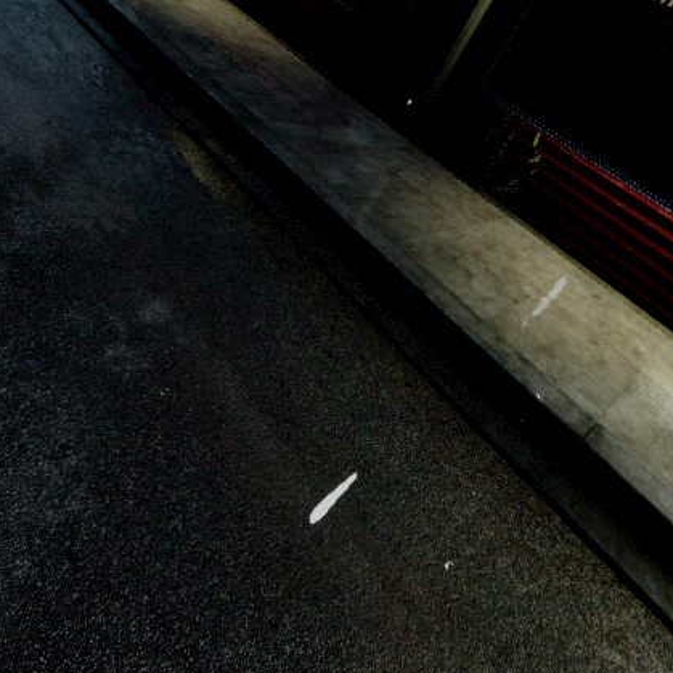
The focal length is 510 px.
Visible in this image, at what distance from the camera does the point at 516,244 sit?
579cm

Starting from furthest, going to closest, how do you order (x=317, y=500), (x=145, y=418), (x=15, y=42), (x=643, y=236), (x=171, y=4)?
(x=171, y=4)
(x=643, y=236)
(x=15, y=42)
(x=317, y=500)
(x=145, y=418)

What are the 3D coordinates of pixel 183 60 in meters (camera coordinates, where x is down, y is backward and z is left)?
(-3.18, -5.44, 1.75)

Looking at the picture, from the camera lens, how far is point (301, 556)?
2.46 m

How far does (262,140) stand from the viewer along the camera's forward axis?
480 centimetres

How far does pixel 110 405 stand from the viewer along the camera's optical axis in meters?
2.48

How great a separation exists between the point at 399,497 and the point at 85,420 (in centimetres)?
170

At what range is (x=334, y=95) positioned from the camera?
7025 mm

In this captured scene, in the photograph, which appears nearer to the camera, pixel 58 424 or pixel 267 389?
pixel 58 424

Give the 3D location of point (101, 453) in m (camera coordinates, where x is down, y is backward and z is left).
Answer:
(0.53, -2.31, 1.08)

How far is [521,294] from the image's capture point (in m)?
4.91

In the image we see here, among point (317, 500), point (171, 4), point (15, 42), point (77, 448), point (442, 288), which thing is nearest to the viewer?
point (77, 448)

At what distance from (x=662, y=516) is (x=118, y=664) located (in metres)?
3.16

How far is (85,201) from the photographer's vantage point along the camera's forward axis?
135 inches

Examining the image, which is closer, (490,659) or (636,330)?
(490,659)

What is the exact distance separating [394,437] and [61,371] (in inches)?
76.3

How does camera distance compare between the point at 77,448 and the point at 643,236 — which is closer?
the point at 77,448

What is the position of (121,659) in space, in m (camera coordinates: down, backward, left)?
(1.13, -1.87, 0.77)

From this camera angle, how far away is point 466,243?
522 centimetres

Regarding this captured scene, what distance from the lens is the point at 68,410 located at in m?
2.36

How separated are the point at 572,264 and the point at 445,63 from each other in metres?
3.07

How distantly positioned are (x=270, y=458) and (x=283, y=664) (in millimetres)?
887

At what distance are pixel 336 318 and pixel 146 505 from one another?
198 cm
